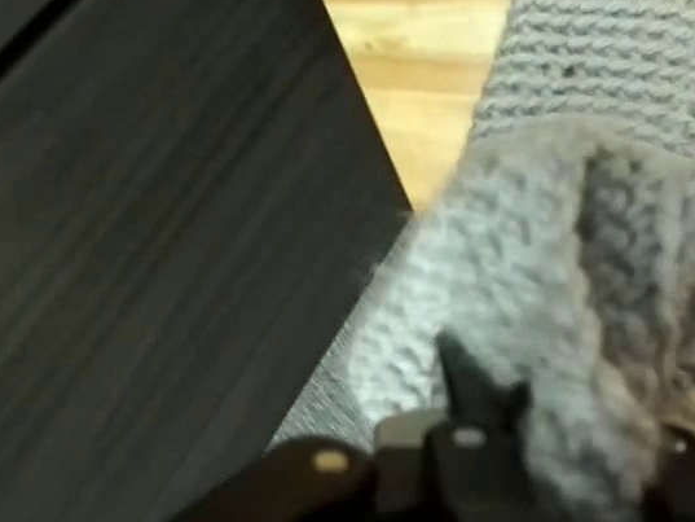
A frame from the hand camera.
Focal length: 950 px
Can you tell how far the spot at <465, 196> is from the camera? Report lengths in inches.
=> 5.6 inches
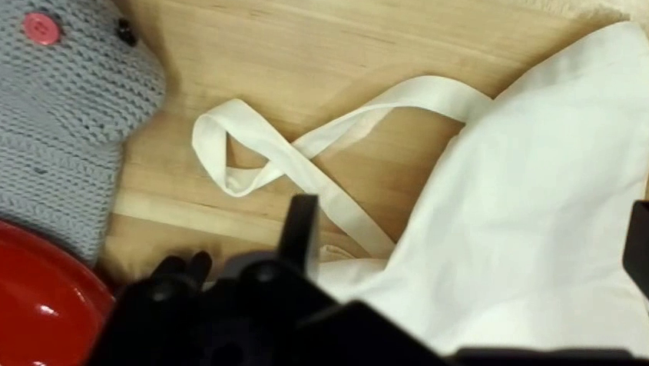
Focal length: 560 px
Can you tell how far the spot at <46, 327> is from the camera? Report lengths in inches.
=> 21.2 inches
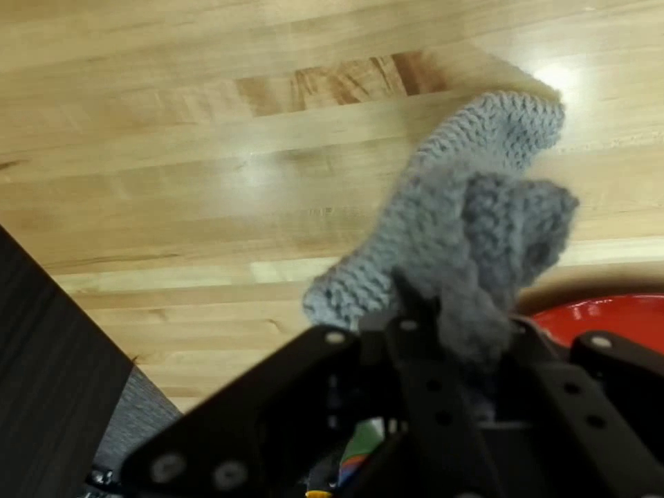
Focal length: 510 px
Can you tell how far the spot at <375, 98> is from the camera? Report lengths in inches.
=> 11.5 inches
